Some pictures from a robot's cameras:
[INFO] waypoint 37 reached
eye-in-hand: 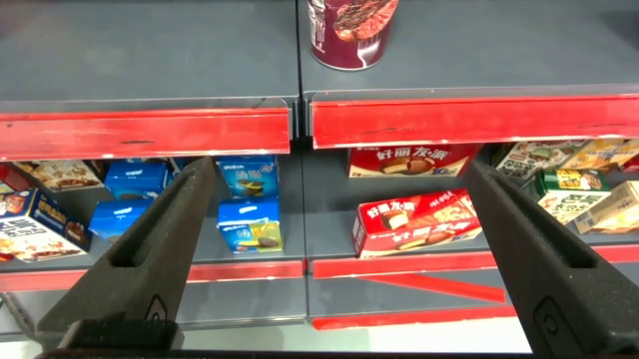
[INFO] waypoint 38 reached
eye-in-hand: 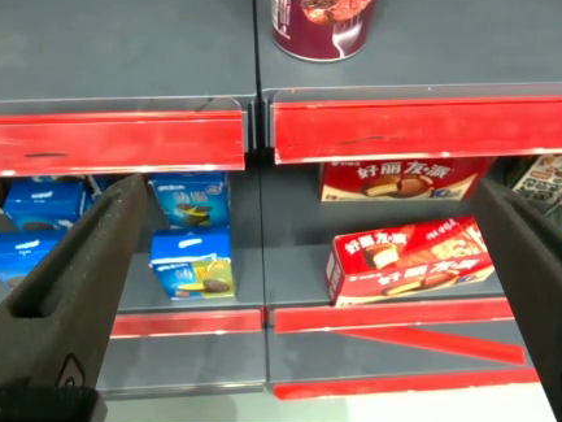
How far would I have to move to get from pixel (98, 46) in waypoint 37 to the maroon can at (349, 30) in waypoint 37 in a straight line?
24.6 cm
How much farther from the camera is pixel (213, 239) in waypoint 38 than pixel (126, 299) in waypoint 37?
47.2 cm
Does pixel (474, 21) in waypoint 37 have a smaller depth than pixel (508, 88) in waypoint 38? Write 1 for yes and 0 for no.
0
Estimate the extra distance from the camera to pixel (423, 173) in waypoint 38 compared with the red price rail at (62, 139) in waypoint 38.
37.0 cm
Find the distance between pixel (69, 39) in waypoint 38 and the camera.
31.1 cm
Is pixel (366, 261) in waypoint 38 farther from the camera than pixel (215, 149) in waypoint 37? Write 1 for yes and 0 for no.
1
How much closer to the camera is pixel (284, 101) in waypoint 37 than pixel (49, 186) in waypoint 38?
25.3 cm
